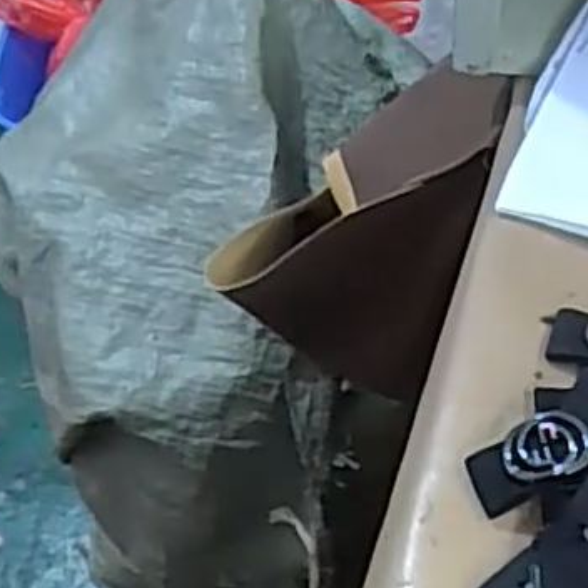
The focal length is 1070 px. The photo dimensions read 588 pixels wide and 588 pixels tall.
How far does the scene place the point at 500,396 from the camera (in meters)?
0.423

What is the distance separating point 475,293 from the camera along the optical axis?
0.468m

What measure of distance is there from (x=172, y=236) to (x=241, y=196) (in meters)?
0.069

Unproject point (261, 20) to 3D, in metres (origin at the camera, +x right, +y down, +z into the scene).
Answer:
(-0.029, -0.245, 0.961)

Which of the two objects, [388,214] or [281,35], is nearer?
[388,214]

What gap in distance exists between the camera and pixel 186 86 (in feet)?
3.166

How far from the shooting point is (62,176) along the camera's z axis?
3.241ft

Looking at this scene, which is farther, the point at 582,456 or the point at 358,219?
the point at 358,219

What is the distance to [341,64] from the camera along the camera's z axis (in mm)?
1010

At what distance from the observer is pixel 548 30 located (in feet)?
1.842

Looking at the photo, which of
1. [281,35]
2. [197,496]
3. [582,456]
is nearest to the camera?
[582,456]

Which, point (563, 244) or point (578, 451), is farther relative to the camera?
point (563, 244)

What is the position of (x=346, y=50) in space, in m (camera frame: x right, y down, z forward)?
(0.050, -0.231, 1.015)

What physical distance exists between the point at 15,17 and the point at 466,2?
1.336 m

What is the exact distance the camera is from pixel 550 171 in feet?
1.631

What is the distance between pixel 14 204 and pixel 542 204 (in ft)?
2.051

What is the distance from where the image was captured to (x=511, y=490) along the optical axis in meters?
0.380

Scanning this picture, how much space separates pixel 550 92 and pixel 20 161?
64.2 centimetres

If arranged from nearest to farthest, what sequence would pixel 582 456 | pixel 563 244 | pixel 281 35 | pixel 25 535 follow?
pixel 582 456, pixel 563 244, pixel 281 35, pixel 25 535

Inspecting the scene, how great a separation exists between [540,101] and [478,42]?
0.164 feet

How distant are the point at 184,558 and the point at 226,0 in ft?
1.643

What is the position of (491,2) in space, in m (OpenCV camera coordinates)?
(0.099, -0.145, 0.529)

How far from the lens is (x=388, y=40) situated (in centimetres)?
108.4
